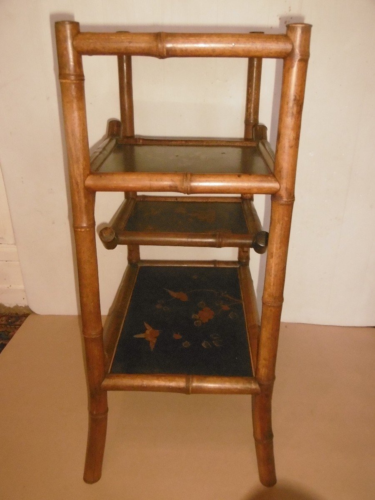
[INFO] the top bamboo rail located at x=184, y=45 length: 29.4 centimeters
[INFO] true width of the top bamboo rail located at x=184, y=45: 3.0 centimeters
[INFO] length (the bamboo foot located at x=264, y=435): 17.9 centimeters
